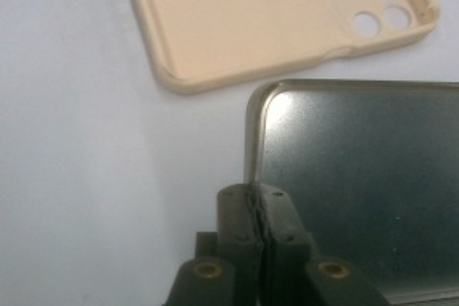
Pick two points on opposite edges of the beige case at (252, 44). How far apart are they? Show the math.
Actual span ≈ 14.9 cm
Edges: (147, 44), (405, 44)
Apparent span = 405 - 147 = 258 px
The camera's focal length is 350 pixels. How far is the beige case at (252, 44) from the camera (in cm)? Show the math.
Distance from the camera = focal length * actual span / apparent span = 350 * 14.9 / 258 = 20.2 cm
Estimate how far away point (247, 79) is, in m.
0.19
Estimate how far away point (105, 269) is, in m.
0.17
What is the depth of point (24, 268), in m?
0.16
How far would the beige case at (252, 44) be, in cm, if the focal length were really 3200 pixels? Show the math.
Distance from the camera = focal length * actual span / apparent span = 3200 * 14.9 / 258 = 184.8 cm
